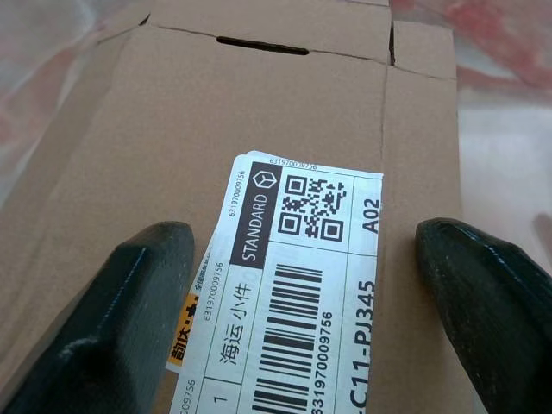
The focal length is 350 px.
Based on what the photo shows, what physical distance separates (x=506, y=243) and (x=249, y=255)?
6.2 cm

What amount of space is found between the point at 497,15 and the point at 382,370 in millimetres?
163

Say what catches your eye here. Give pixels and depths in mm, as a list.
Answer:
- white shipping label [293,302]: 94 mm

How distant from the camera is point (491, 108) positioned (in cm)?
13.2

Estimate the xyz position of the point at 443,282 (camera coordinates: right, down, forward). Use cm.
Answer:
(3.8, 1.8, 8.2)

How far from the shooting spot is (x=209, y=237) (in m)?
0.10

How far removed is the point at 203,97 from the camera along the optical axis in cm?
13.0

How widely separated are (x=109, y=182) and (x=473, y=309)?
107 mm

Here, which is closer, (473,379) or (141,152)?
(473,379)

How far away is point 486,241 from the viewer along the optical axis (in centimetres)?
7.2

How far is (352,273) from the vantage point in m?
0.10

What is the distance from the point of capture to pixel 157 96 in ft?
0.43

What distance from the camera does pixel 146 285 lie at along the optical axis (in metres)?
0.06

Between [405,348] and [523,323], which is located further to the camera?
[405,348]

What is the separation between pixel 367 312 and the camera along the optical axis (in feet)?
0.30

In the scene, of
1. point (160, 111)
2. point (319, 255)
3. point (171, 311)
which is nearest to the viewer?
point (171, 311)

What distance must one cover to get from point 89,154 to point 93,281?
0.07 metres

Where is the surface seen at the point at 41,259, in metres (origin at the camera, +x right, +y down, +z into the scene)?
(-0.069, 0.015, 0.101)
